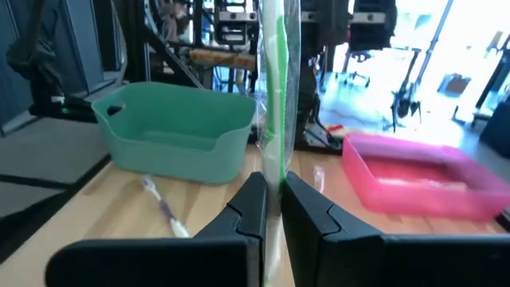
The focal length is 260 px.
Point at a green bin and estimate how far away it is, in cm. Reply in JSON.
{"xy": [178, 130], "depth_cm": 59.2}
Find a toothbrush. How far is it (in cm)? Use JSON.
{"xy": [179, 230], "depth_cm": 35.7}
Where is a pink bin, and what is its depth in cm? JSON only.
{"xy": [383, 160], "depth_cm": 59.6}
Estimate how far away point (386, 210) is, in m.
0.446
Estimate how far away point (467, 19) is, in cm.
332.0
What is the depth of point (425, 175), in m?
0.567
